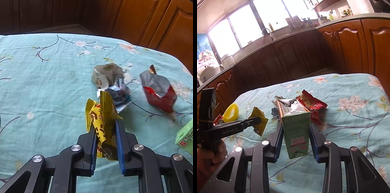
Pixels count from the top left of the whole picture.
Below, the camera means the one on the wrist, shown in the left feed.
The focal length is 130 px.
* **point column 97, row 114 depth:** 4 in
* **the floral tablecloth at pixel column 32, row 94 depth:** 7 in
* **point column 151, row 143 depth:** 7 in
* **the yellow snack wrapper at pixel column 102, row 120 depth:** 4 in
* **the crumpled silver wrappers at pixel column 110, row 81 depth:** 7 in
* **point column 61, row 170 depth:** 2 in
